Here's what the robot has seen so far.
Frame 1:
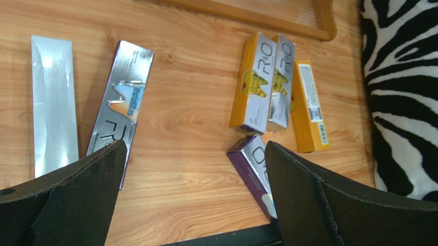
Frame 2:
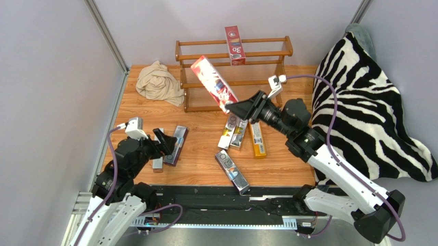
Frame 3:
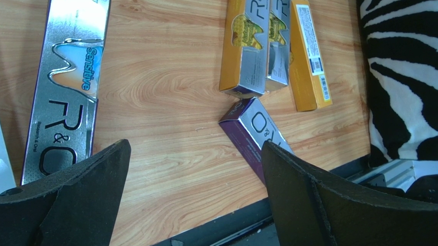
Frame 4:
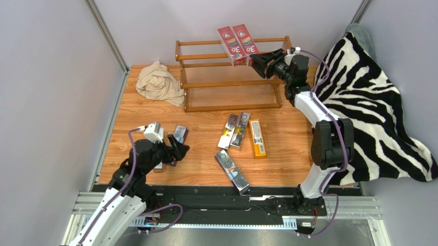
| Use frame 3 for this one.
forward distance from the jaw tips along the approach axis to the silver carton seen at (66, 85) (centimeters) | 7 |
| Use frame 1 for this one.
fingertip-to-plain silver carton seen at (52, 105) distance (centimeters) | 18 |
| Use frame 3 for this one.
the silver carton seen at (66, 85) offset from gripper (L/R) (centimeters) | 11 left |
